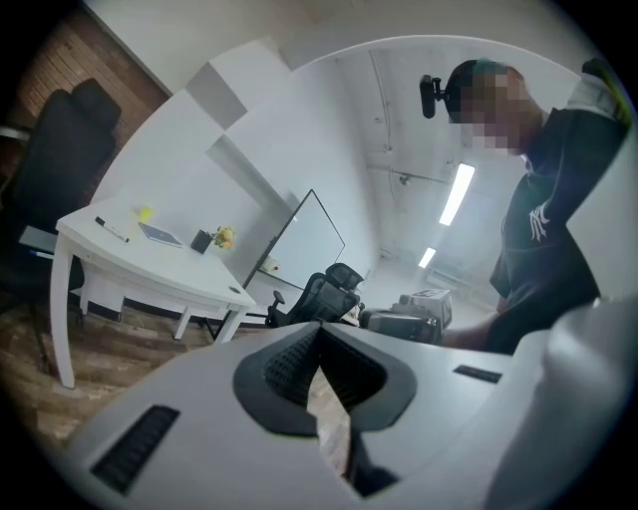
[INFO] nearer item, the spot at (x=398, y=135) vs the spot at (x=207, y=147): the spot at (x=207, y=147)
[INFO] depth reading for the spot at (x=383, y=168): 2298 mm
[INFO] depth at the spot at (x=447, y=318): 210 mm
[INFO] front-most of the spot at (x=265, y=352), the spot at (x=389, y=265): the spot at (x=265, y=352)
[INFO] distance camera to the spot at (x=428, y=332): 191 mm
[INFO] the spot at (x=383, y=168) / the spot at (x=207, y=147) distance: 2530 mm
